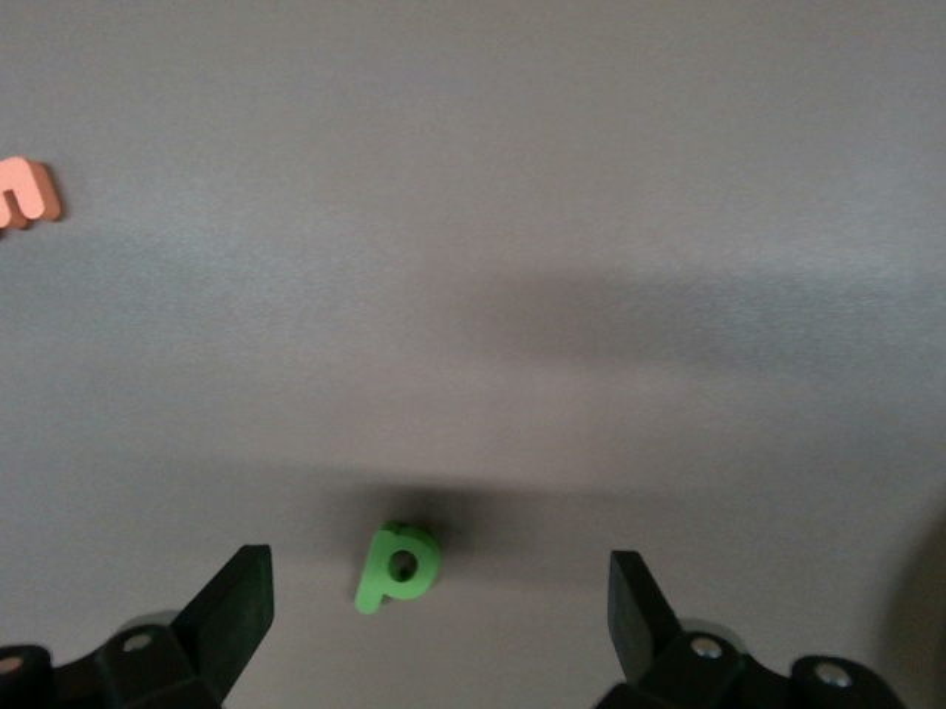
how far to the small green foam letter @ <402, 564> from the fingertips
Distance is 4.6 centimetres.
